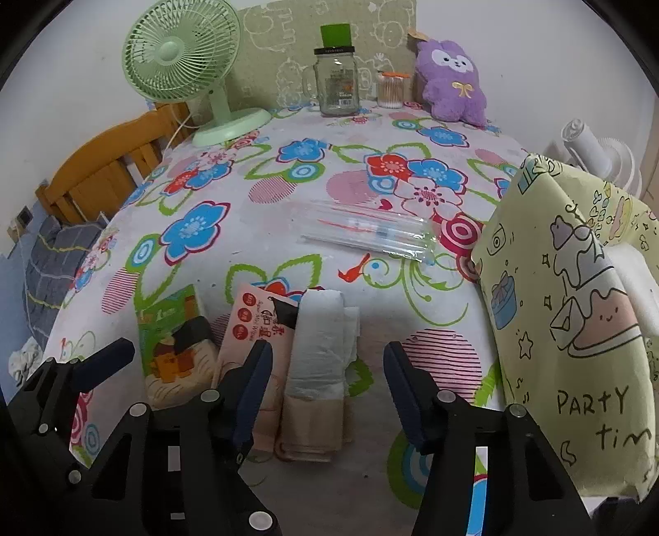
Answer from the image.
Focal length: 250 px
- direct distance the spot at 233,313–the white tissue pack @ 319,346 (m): 0.05
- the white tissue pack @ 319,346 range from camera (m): 0.14
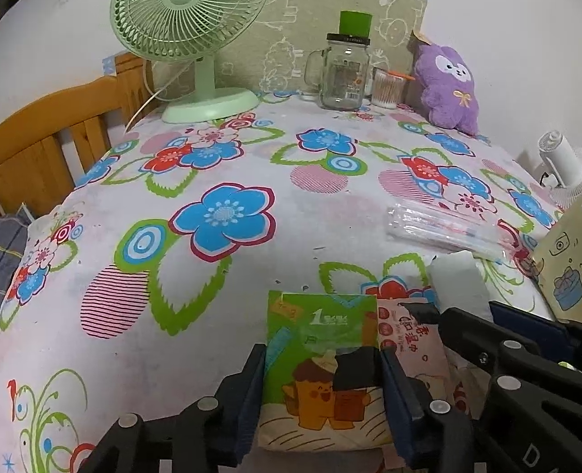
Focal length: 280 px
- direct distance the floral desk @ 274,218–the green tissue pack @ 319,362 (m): 0.13
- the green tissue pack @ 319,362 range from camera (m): 0.10
